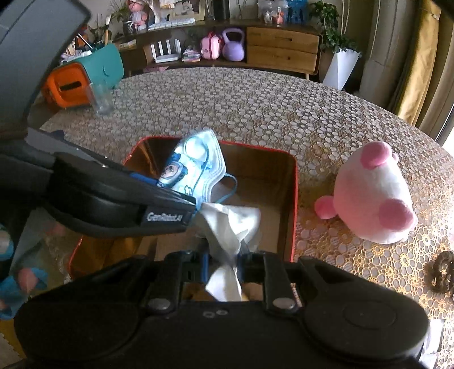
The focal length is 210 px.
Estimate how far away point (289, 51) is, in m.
1.180
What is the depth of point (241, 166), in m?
0.245
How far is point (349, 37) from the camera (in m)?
1.011
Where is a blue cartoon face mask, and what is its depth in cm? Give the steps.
Location: (196, 165)
Edge pixels: (173, 151), (220, 178)
Apparent size = sqrt((220 - 173)**2 + (178 - 151)**2) = 54 px
True size ~ 5.6 cm
Distance = focal length * true size / apparent size = 210 * 5.6 / 54 = 21.8 cm
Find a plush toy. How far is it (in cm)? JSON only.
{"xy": [371, 199], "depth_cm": 16.8}
